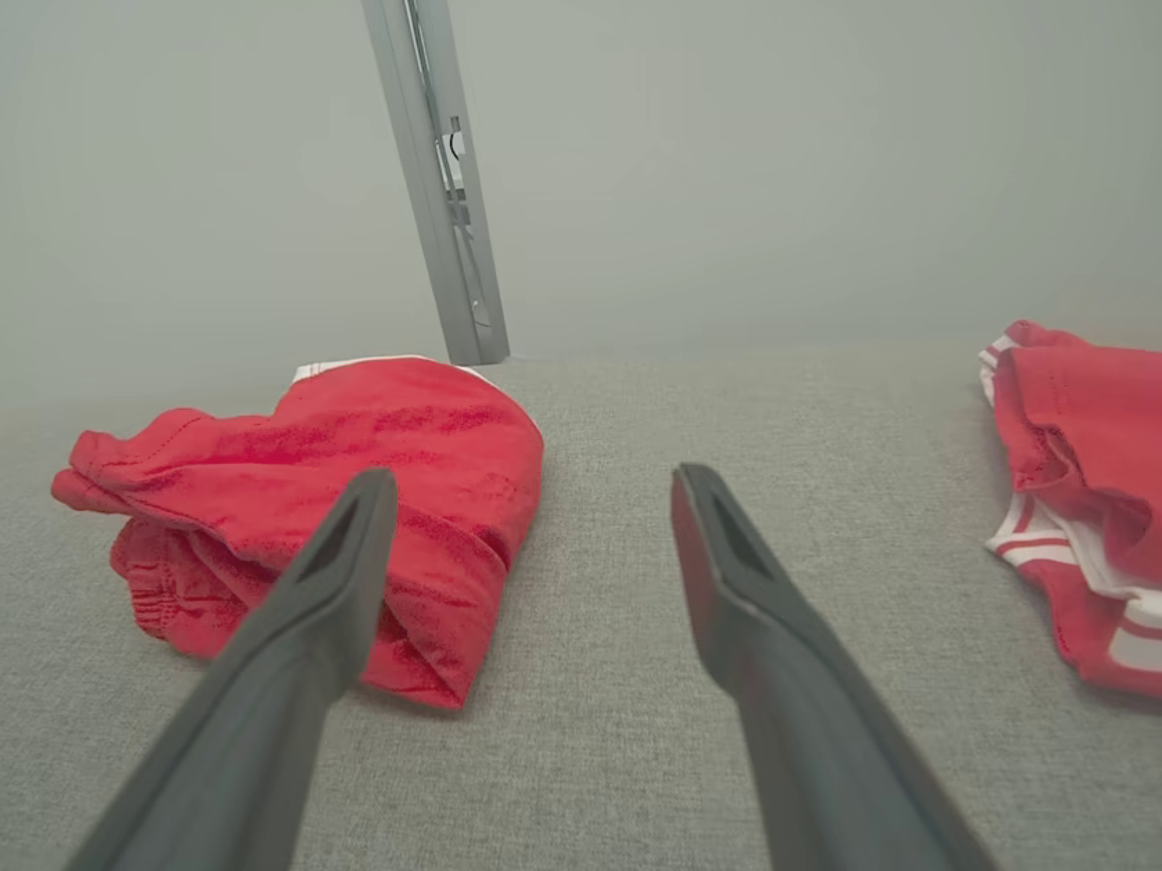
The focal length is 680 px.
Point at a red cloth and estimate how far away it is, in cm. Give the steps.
Position in the image: (226, 485)
Endpoints: (71, 457), (517, 550)
Span in the image = sqrt((517 - 71)^2 + (550 - 457)^2) = 456 px
Real span: about 15.5 cm
Distance from the camera = focal length * real span / span in the image = 680 * 15.5 / 456 = 23.1 cm
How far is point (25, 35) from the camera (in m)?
0.680
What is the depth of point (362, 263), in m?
0.748
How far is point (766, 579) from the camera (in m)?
0.085
